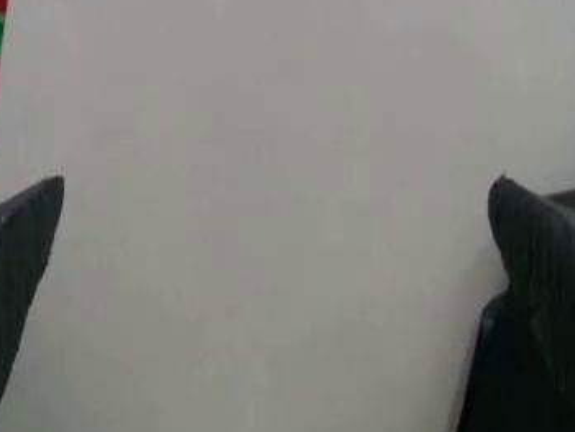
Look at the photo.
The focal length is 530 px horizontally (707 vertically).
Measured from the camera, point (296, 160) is 462 millimeters away.
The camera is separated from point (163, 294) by 474 millimeters.
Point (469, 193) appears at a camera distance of 467 millimeters.
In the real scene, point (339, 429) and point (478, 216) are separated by 186 millimeters, point to point.
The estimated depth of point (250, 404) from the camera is 486 millimeters.
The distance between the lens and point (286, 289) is 475 millimeters.
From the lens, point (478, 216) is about 469 millimeters away.
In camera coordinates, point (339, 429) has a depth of 489 millimeters.
